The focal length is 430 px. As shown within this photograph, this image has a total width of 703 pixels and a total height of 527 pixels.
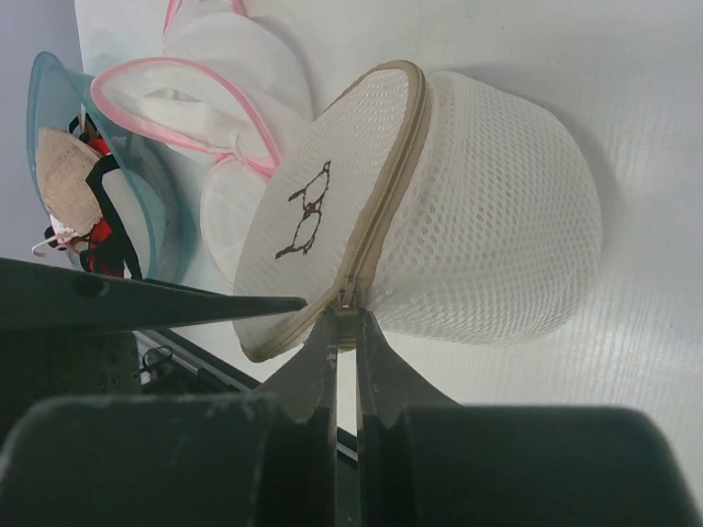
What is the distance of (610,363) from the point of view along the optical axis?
0.27 metres

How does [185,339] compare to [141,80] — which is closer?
[141,80]

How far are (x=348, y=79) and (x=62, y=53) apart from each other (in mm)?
613

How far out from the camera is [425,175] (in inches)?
6.20

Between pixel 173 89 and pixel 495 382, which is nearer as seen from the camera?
pixel 495 382

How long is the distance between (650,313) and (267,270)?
0.22m

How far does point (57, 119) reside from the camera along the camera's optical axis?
609 mm

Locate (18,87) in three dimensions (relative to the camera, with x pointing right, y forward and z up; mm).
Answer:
(-515, 654, 281)

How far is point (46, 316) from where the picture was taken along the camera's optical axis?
11.9 cm

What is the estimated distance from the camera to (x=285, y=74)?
340 mm

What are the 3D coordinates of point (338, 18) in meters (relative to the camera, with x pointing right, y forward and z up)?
(-0.011, 0.338, 0.200)

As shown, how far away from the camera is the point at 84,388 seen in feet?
0.49

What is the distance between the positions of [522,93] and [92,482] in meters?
0.29

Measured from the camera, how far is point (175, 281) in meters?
0.56

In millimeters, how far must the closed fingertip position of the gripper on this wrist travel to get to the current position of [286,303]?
34

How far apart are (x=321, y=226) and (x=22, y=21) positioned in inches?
29.27

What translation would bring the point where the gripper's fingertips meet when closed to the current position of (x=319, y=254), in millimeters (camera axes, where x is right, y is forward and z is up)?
(-14, 42, 24)

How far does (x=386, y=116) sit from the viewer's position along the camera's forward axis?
0.19 metres

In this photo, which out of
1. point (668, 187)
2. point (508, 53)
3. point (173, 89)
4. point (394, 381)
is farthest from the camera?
point (173, 89)

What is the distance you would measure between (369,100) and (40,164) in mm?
509

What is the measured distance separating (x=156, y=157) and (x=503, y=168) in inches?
18.72

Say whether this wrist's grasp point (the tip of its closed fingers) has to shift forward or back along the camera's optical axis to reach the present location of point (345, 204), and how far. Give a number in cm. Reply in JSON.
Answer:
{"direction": "forward", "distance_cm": 4.1}

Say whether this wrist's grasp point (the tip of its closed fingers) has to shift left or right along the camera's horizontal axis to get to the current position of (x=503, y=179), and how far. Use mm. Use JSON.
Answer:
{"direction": "right", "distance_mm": 67}

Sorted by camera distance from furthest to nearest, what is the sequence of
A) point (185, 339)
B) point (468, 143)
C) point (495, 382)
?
1. point (185, 339)
2. point (495, 382)
3. point (468, 143)

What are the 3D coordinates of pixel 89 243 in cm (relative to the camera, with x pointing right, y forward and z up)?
(-31.8, 51.3, 3.2)

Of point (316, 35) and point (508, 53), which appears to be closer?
point (508, 53)

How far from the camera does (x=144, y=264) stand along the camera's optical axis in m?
0.47
